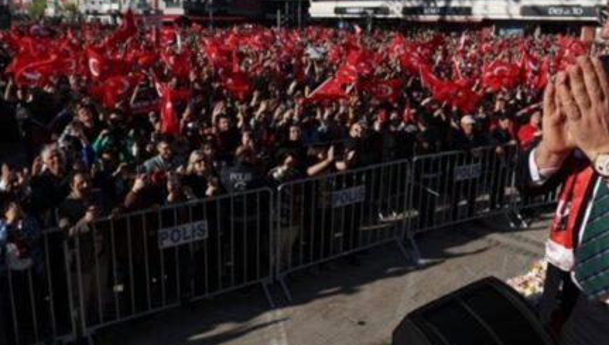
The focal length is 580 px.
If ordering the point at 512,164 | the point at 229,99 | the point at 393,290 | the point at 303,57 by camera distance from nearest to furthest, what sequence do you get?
the point at 393,290, the point at 512,164, the point at 229,99, the point at 303,57

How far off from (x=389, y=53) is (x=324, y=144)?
16.1 metres

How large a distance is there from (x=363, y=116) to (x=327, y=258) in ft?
13.0

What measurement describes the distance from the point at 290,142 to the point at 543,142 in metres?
7.32

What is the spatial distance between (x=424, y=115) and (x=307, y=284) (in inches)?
195

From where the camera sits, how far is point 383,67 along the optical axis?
19174 mm

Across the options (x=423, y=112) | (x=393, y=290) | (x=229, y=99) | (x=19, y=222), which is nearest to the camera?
(x=19, y=222)

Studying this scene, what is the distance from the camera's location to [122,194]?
6810 millimetres

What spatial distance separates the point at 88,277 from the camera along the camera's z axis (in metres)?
5.86

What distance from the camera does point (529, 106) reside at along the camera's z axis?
39.5 feet

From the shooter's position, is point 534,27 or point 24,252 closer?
point 24,252

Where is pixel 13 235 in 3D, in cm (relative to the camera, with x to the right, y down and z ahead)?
(-273, 59, 540)

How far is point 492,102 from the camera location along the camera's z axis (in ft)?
45.0

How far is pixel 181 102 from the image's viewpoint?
13258 mm

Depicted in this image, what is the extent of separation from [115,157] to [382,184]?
389cm

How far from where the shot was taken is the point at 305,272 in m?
7.69

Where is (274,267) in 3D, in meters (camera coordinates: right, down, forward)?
(-0.37, 1.17, 7.14)

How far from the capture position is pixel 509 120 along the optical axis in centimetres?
1062

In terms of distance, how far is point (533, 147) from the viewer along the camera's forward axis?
7.75 feet

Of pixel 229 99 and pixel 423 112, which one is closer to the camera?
pixel 423 112

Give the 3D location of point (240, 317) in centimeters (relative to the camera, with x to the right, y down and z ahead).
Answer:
(-71, 161, 647)

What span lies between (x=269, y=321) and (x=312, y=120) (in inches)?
190

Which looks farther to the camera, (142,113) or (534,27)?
(534,27)
